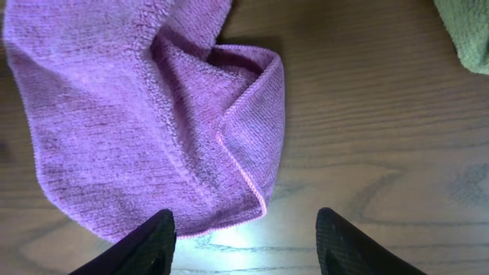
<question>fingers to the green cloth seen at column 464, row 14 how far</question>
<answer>20.6 centimetres</answer>
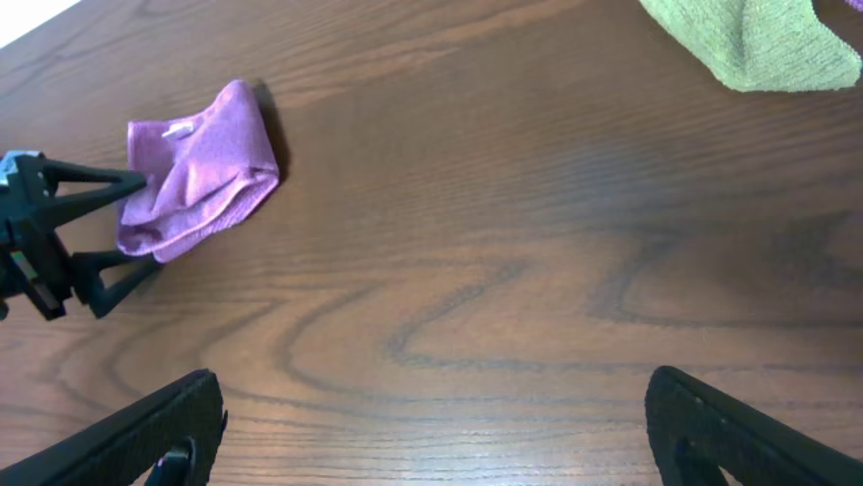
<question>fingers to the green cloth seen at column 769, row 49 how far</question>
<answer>26.2 centimetres</answer>
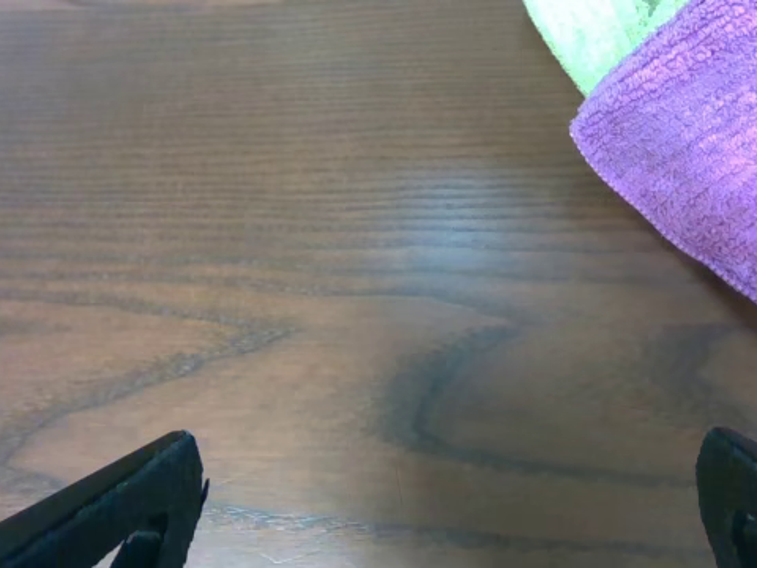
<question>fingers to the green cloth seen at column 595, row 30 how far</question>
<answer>19.2 centimetres</answer>
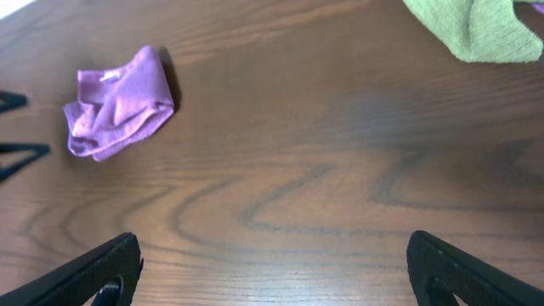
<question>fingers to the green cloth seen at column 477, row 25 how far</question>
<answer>26.2 centimetres</answer>
